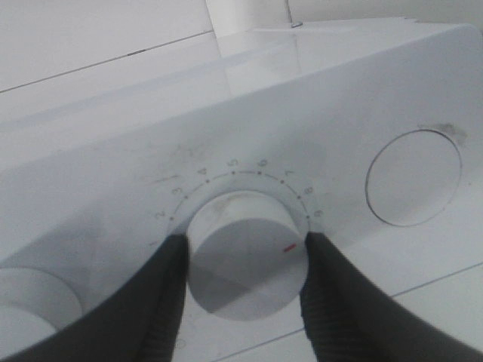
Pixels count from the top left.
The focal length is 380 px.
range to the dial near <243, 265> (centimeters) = 10
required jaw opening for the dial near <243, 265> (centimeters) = 3
